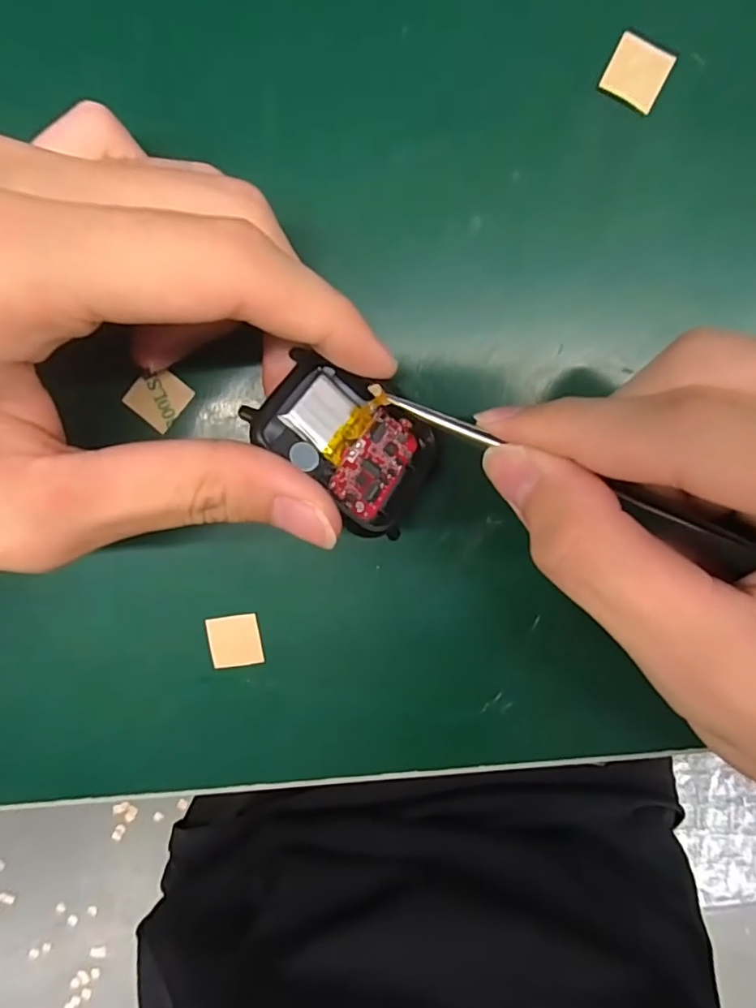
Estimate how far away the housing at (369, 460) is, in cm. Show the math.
Edge pixels: (243, 406), (393, 540)
Physical size ≈ 5.1 cm
Size in pixels = √((393 - 243)² + (540 - 406)²) = 201 px
Focal length ≈ 550 px
Depth = focal length × physical size / size in pixels = 550 × 5.1 / 201 = 14.0 cm
